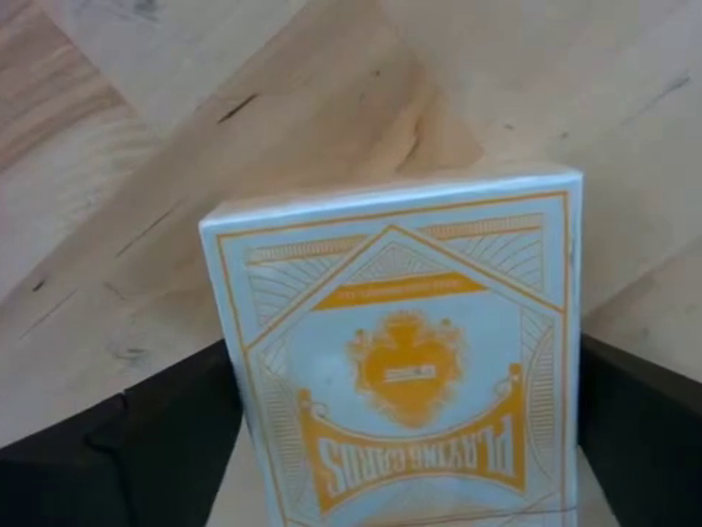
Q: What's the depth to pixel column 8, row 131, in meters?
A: 0.093 m.
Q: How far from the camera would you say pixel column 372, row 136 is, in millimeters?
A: 92 mm.
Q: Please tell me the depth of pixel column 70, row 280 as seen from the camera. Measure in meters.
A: 0.103 m.
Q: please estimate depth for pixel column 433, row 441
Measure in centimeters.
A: 8.9 cm.
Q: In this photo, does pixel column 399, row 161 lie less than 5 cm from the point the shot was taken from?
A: No.
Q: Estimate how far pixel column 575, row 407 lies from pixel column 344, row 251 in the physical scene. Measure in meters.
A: 0.053 m.
